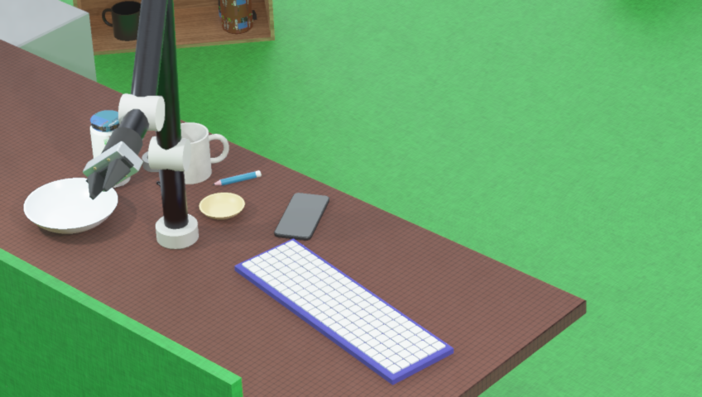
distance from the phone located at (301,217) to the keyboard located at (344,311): 1.1 ft.
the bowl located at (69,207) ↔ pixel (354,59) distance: 6.5 ft.
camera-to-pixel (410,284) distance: 11.6 ft.
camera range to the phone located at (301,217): 12.1 ft.
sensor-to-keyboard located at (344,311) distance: 11.3 ft.
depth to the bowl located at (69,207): 12.3 ft.
